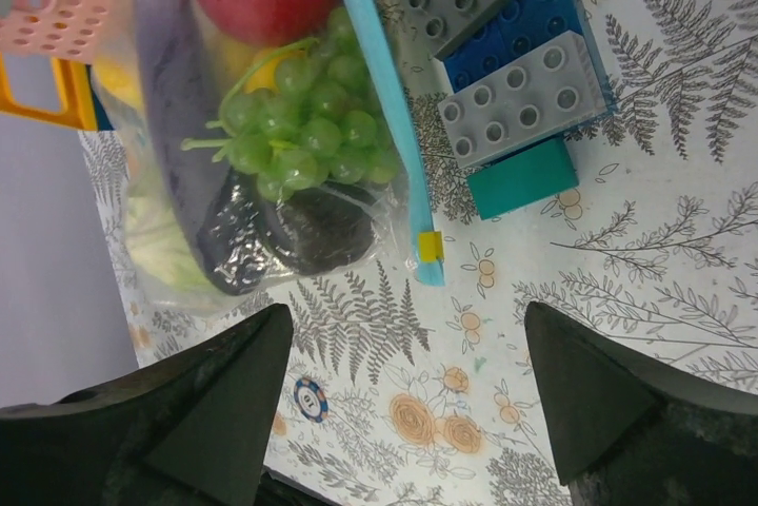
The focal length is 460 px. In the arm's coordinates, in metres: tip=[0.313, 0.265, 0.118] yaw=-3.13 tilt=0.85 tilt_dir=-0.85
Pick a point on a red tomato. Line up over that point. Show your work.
Red tomato: at (262, 21)
Where the gripper would land: (539, 246)
Offset right in the picture ≈ -0.115 m
Offset up in the picture ≈ 0.109 m
Picture right, in the arm's axes = (cos(yaw), sin(yaw)) = (cos(-3.13), sin(-3.13)) = (-1.000, -0.012)
Picture up, in the arm's axes = (-sin(yaw), cos(yaw)) = (0.012, -1.000)
Move = offset right · picture right + offset up · picture up = -0.115 · (-1.000, -0.012) + 0.109 · (0.012, -1.000) = (0.116, -0.108) m
Goal = tip + move = (0.313, 0.265) + (0.116, -0.108) = (0.429, 0.157) m
Length of the move = √(0.116² + (-0.108)²) = 0.158 m
Lined up before moving (within 0.02 m)? 0.158 ≥ 0.02, so no
